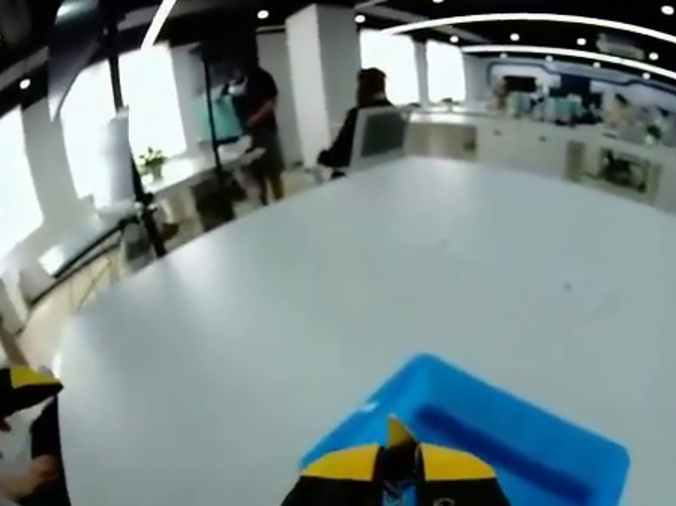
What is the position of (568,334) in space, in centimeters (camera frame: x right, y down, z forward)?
(23.7, 8.1, 25.8)

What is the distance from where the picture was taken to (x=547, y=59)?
3.886m

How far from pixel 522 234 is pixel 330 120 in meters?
3.467

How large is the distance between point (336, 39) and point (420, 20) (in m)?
1.571

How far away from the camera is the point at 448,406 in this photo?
203mm

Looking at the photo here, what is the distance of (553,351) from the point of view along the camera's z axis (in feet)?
0.804

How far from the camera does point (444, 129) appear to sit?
3.182m

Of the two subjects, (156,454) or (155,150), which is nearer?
(156,454)

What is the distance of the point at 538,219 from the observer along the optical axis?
1.668 feet

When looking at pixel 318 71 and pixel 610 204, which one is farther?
pixel 318 71

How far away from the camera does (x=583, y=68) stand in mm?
3299

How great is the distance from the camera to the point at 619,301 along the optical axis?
0.906ft

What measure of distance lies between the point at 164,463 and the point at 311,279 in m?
0.300

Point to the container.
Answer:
(513, 454)

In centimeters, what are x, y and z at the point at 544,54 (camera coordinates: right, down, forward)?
(331.3, -365.2, 386.8)

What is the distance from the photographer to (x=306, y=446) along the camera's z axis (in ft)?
0.704

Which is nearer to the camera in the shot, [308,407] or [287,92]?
[308,407]

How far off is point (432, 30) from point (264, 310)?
5.676 meters
